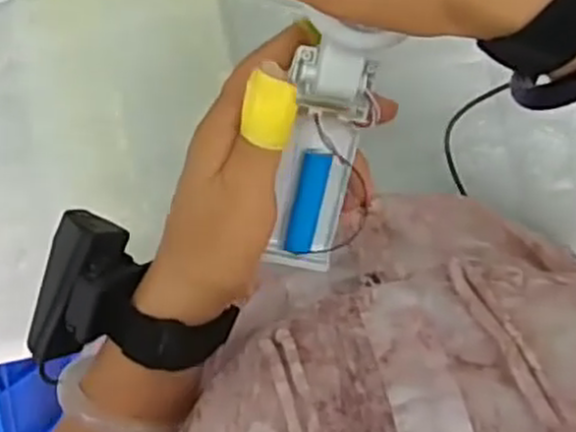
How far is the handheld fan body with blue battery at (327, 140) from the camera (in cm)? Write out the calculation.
Endpoints: (339, 45), (311, 269)
True size ≈ 10.6 cm
Size in pixels = sqrt((339 - 311)^2 + (269 - 45)^2) = 226 px
Focal length ≈ 760 px
Depth = focal length * true size / size in pixels = 760 * 10.6 / 226 = 35.6 cm
